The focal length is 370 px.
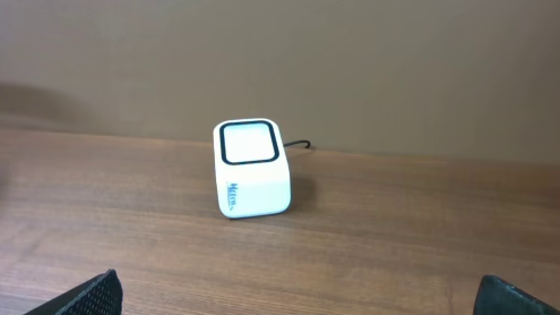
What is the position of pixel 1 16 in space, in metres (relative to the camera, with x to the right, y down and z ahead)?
(-0.498, -0.253, 0.678)

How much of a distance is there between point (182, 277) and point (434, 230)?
28.4 centimetres

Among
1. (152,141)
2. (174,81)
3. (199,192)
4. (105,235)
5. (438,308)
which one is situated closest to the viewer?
(438,308)

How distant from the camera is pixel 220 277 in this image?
1.205 ft

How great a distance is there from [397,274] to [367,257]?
36mm

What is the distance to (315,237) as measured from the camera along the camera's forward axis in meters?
0.42

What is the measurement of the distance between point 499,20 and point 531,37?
0.05 metres

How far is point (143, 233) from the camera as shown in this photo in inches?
17.13

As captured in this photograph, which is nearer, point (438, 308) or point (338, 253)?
point (438, 308)

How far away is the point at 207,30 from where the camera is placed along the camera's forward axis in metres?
0.60

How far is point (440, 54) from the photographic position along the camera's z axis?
0.53 metres

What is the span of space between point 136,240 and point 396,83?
42.7 centimetres

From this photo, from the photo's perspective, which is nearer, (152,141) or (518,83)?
(518,83)

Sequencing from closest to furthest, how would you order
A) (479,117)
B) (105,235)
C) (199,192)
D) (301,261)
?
(301,261), (105,235), (199,192), (479,117)

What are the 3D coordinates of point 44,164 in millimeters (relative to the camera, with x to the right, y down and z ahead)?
(-385, 12, 617)

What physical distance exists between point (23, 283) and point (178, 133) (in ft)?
1.23

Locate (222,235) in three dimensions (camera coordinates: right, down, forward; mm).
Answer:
(-66, 90, 429)

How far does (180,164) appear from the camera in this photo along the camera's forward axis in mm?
601

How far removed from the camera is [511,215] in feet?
1.44

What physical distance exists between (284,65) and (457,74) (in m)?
0.27

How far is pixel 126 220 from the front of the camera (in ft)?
1.52

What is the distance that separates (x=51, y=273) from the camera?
1.251ft

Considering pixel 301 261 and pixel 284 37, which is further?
pixel 284 37
